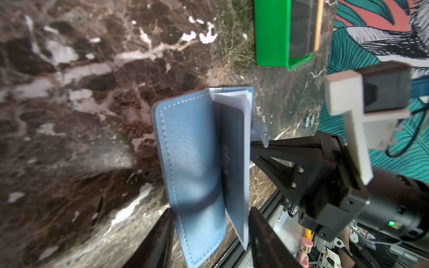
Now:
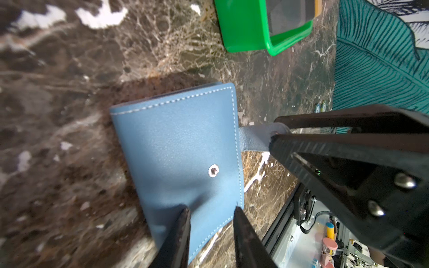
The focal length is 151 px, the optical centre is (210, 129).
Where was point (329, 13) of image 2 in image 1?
[323, 45]
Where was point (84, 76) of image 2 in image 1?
[196, 67]
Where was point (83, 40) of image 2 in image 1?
[199, 49]
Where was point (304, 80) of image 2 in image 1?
[300, 93]
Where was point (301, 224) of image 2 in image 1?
[287, 210]
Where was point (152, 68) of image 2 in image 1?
[221, 68]
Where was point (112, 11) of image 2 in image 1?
[211, 35]
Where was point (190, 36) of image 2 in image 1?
[240, 52]
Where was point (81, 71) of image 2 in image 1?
[195, 64]
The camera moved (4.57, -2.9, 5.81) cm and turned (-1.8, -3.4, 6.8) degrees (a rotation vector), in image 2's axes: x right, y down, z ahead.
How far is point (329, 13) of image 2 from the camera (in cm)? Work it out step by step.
Match in image 1: (323, 45)
Lens distortion: small, but non-square pixels can throw off triangulation
Estimated depth ≈ 33.0 cm
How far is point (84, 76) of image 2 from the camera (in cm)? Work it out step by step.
Match in image 1: (196, 67)
Lens distortion: small
With the camera's turn undone = (196, 67) rotated by (1.8, 3.4, -6.8) degrees = (197, 63)
Parallax in x = 197 - 84 = 113 px
Pixels from centre = 197 - 210 = -13 px
Depth = (focal length · move right - pixels from centre · move ahead) / parallax = (151 · 4.57 - (-13) · 5.81) / 113 = (690.07 - (-75.53)) / 113 = 765.6 / 113 = 6.8 cm
